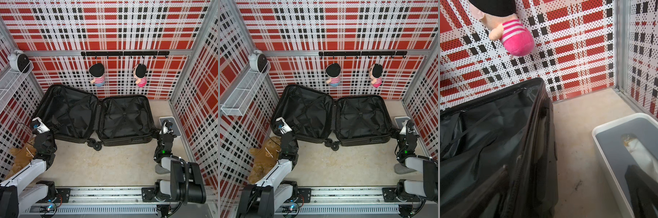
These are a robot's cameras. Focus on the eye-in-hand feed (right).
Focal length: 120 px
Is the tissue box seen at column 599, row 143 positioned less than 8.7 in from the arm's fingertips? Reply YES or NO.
YES

